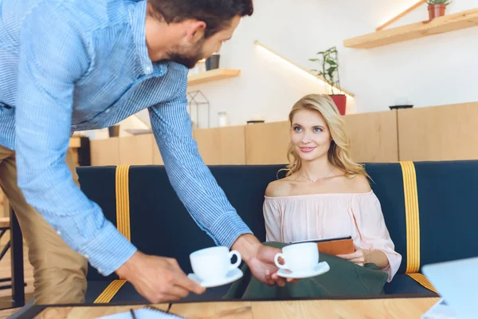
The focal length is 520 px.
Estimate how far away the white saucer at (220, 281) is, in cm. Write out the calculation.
Endpoints: (191, 279), (243, 273)
Real size ≈ 10.6 cm
Apparent size = sqrt((243 - 191)^2 + (279 - 273)^2) = 52 px
Depth = focal length * real size / apparent size = 520 * 10.6 / 52 = 106.0 cm
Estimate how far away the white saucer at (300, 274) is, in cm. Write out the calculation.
Endpoints: (277, 275), (329, 265)
Real size ≈ 11.1 cm
Apparent size = sqrt((329 - 277)^2 + (275 - 265)^2) = 53 px
Depth = focal length * real size / apparent size = 520 * 11.1 / 53 = 108.9 cm
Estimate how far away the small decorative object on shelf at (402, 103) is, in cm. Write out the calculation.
Endpoints: (388, 106), (413, 104)
Real size ≈ 15.3 cm
Apparent size = sqrt((413 - 388)^2 + (106 - 104)^2) = 25 px
Depth = focal length * real size / apparent size = 520 * 15.3 / 25 = 318.2 cm
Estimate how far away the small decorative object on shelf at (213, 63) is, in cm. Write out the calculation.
Endpoints: (212, 54), (212, 69)
Real size ≈ 15.6 cm
Apparent size = 69 - 54 = 15 px
Depth = focal length * real size / apparent size = 520 * 15.6 / 15 = 540.8 cm
